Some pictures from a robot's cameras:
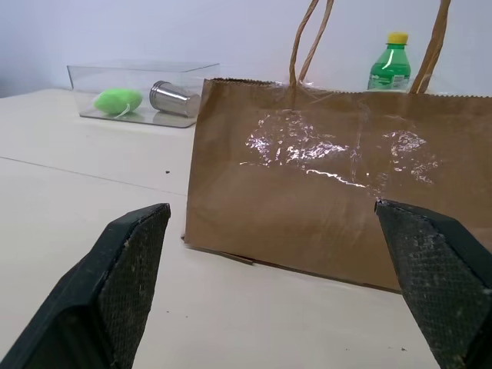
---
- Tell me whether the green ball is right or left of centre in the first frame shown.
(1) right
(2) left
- (2) left
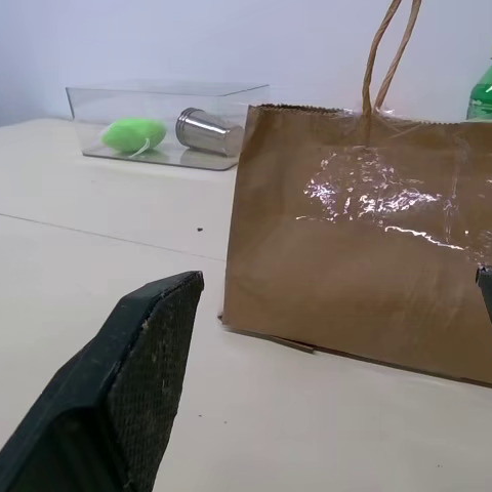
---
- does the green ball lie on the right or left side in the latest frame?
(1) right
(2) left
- (2) left
